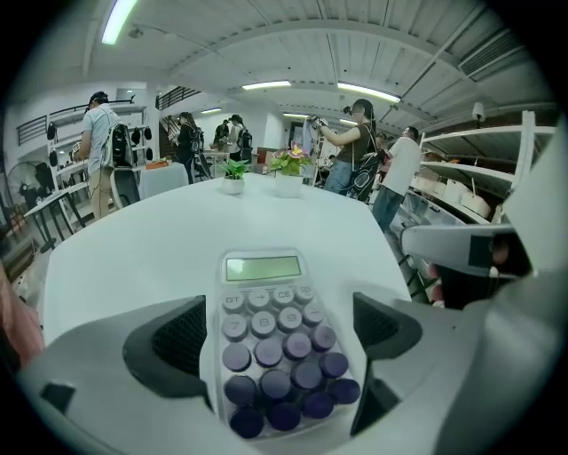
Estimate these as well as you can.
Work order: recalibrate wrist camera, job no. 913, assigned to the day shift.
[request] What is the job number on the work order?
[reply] The job number is 913.
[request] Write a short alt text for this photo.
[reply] A wide-angle view of a calculator with round keys on a white table, with people working in the room behind it.
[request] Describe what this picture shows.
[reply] A gripper's two jaws reach over a white table holding a calculator and two potted plants, while several people stand around a bright room with shelves and ceiling lights.
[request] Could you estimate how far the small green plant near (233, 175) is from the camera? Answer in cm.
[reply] 31.8cm.
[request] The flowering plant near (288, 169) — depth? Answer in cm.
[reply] 32.2cm.
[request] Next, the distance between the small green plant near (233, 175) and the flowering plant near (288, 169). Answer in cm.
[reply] 14.1cm.
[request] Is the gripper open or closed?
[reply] The gripper is open, with a gap between its two jaws.
